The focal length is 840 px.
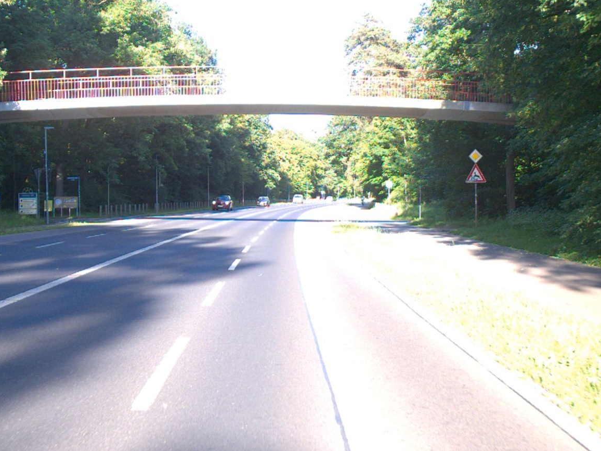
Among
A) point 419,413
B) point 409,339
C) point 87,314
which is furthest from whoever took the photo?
point 87,314

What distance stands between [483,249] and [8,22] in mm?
31577

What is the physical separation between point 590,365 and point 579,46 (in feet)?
61.2

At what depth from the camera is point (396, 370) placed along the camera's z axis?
303 inches

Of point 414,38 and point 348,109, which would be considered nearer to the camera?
point 348,109

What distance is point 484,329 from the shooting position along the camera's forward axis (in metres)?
10.0

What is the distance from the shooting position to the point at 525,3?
2248cm

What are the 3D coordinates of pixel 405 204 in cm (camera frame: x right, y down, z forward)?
(891, -169, 7122)

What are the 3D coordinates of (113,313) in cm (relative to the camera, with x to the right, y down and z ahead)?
(-249, 111, 1115)

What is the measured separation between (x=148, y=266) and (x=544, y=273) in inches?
332

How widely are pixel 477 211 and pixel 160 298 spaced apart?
34.9 meters

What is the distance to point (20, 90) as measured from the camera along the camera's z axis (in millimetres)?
46462

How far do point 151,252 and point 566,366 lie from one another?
16572 mm

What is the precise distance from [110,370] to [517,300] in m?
6.80

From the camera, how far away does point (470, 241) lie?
29086 millimetres

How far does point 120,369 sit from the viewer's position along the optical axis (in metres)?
7.54

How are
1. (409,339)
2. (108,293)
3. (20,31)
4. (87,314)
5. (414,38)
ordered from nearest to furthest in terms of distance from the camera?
(409,339)
(87,314)
(108,293)
(20,31)
(414,38)

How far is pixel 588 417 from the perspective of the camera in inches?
242

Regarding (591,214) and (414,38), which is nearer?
(591,214)

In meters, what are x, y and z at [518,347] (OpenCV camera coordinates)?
(2.25, 1.19, 8.75)

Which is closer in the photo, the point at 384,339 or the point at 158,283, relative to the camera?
the point at 384,339

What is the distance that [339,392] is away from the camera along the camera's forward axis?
674cm

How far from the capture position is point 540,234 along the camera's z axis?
92.8ft
